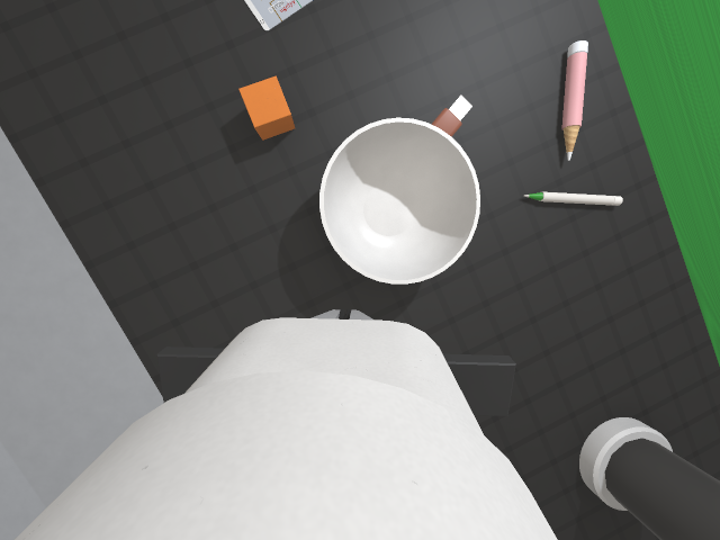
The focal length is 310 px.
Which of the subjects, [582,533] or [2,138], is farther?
[2,138]

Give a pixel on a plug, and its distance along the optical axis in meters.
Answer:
(452,116), 0.261 meters

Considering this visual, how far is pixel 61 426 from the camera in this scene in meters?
1.153

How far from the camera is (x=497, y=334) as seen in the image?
0.986ft

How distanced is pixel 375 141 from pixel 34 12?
0.282 m

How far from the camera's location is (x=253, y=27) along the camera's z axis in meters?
0.255

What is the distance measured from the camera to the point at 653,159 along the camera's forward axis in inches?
21.13

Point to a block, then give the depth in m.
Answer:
[267, 108], 0.233 m

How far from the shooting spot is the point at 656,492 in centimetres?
25.9

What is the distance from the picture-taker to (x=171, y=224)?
0.262 m

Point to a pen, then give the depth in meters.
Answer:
[576,198], 0.287 meters

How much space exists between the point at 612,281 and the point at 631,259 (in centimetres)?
3.0

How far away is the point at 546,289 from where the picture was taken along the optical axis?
0.989 feet

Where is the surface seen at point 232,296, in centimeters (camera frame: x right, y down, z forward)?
(-11.3, 2.3, 27.2)

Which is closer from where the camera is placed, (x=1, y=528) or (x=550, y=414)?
(x=550, y=414)

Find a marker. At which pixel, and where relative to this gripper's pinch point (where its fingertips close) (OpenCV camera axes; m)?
[574, 93], offset (0.198, -0.180, 0.115)

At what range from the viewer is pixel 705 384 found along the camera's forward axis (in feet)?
1.081

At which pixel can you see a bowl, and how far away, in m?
[399,200], 0.275 m

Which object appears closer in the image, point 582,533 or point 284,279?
point 284,279

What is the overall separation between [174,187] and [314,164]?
0.119 meters

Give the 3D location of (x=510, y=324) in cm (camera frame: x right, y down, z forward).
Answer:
(14.7, 5.3, 30.1)

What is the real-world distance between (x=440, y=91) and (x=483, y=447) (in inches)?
11.91
